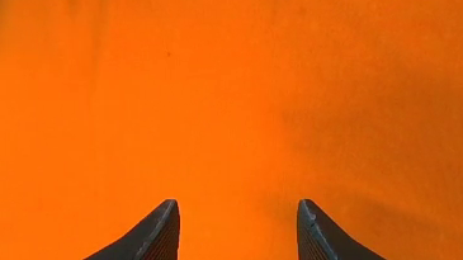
### Is the orange cloth seen at (x=234, y=27) less than 40 millimeters from where the fingers end?
no

